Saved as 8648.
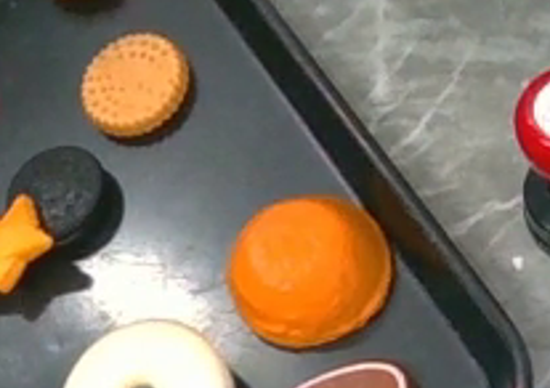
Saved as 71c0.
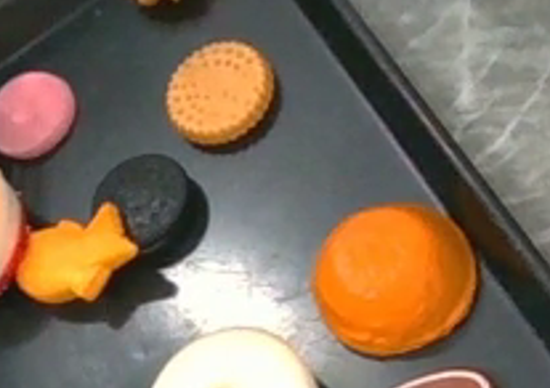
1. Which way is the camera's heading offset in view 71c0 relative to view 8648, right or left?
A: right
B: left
B
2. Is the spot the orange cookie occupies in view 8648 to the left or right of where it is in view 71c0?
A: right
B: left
B
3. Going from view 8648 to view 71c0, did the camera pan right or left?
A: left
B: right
A
